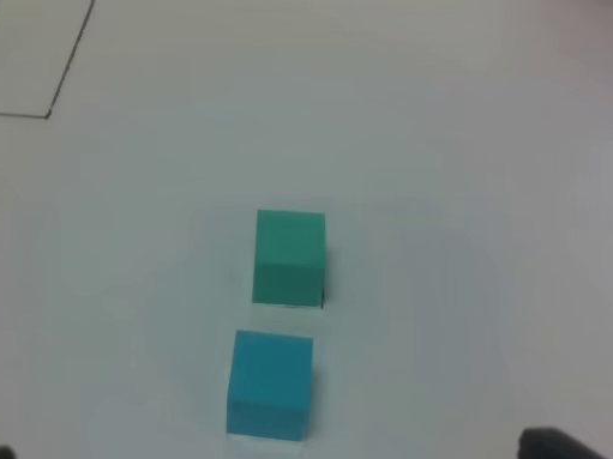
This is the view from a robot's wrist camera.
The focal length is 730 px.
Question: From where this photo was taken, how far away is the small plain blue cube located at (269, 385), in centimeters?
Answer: Close to 35.8 cm.

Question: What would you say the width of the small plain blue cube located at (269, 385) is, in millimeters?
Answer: Approximately 41 mm.

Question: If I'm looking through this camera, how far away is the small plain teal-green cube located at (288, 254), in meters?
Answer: Depth: 0.410 m.

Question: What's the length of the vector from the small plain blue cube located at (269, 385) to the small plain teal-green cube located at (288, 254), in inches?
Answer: Close to 3.3 in.

